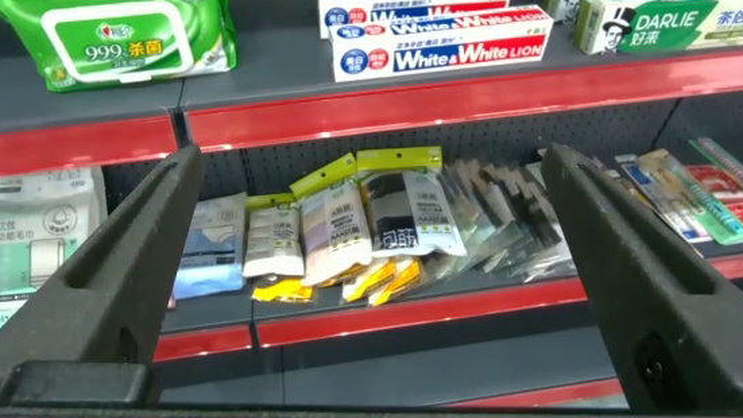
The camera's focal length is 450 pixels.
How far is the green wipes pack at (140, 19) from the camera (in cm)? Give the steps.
Physical size ~ 18.5 cm
Edge pixels: (14, 30), (227, 13)
Size in the image = sqrt((227 - 14)**2 + (30 - 13)**2) = 214 px
Depth = focal length * physical size / size in the image = 450 * 18.5 / 214 = 38.9 cm
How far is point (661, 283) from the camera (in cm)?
7.9
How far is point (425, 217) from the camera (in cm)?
70.1
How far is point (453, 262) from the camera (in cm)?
68.1
